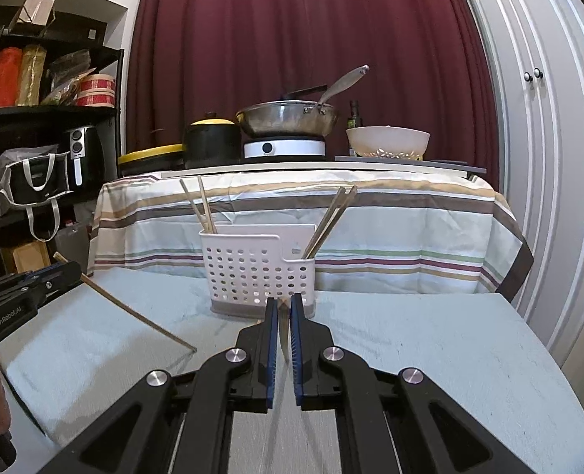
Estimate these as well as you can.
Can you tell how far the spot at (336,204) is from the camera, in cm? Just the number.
30.8
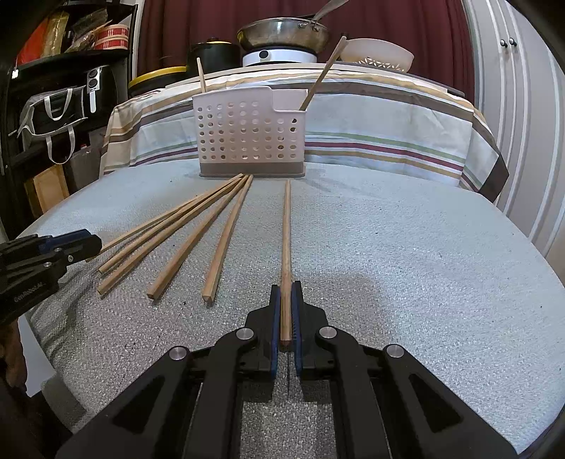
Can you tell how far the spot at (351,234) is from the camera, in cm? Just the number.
19.2
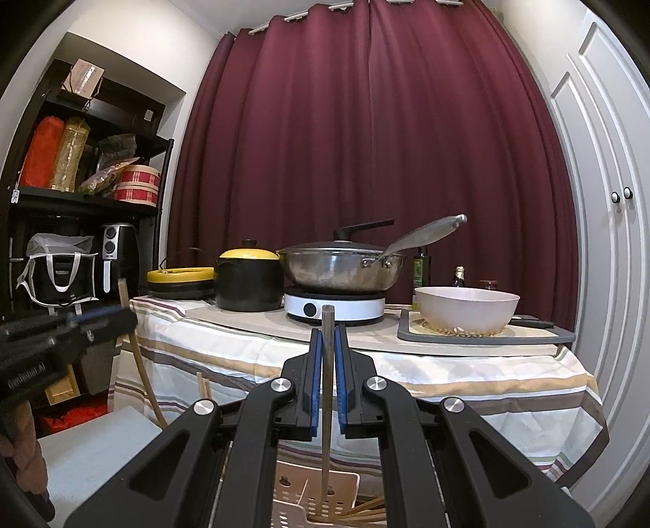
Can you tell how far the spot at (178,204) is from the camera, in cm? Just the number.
103.9
